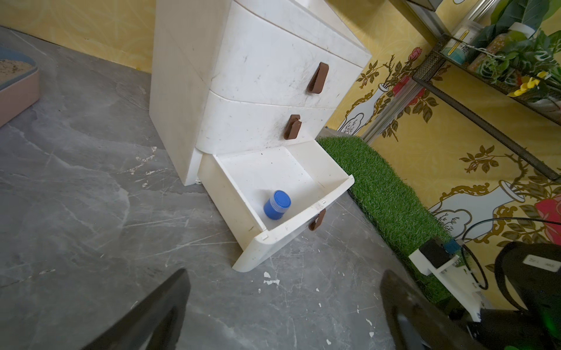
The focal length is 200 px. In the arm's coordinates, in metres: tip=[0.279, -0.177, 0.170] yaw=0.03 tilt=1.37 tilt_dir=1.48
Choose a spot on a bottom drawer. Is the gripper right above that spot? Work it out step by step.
Bottom drawer: pixel (318, 178)
Where the gripper would land: (200, 347)
Error right in the image ≈ 0.168 m
Error up in the image ≈ 0.283 m
Image right, in the arm's axes = (cos(yaw), sin(yaw)) = (cos(0.03), sin(0.03)) = (1.000, 0.030)
Image up, in the arm's axes = (-sin(yaw), cos(yaw)) = (-0.030, 1.000)
Move = error right × image right + error up × image up = 0.168 × (1.000, 0.030) + 0.283 × (-0.030, 1.000) = (0.160, 0.288) m
New position = tip + move = (0.279, -0.177) + (0.160, 0.288) = (0.439, 0.111) m
Length of the move = √(0.160² + 0.288²) = 0.329 m
Lined up (within 0.02 m)? 0.329 ≥ 0.02, so no
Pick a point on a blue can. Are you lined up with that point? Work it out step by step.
Blue can: pixel (277, 204)
Where the gripper would land: (200, 347)
Error right in the image ≈ 0.060 m
Error up in the image ≈ 0.158 m
Image right, in the arm's axes = (cos(yaw), sin(yaw)) = (cos(0.03), sin(0.03)) = (1.000, 0.030)
Image up, in the arm's axes = (-sin(yaw), cos(yaw)) = (-0.030, 1.000)
Move = error right × image right + error up × image up = 0.060 × (1.000, 0.030) + 0.158 × (-0.030, 1.000) = (0.055, 0.160) m
New position = tip + move = (0.279, -0.177) + (0.055, 0.160) = (0.334, -0.017) m
Length of the move = √(0.055² + 0.160²) = 0.169 m
Lined up (within 0.02 m)? 0.169 ≥ 0.02, so no
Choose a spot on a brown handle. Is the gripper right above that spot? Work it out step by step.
Brown handle: pixel (318, 79)
Where the gripper would land: (200, 347)
Error right in the image ≈ 0.032 m
Error up in the image ≈ 0.219 m
Image right, in the arm's axes = (cos(yaw), sin(yaw)) = (cos(0.03), sin(0.03)) = (1.000, 0.030)
Image up, in the arm's axes = (-sin(yaw), cos(yaw)) = (-0.030, 1.000)
Move = error right × image right + error up × image up = 0.032 × (1.000, 0.030) + 0.219 × (-0.030, 1.000) = (0.025, 0.220) m
New position = tip + move = (0.279, -0.177) + (0.025, 0.220) = (0.304, 0.043) m
Length of the move = √(0.025² + 0.220²) = 0.221 m
Lined up (within 0.02 m)? 0.221 ≥ 0.02, so no
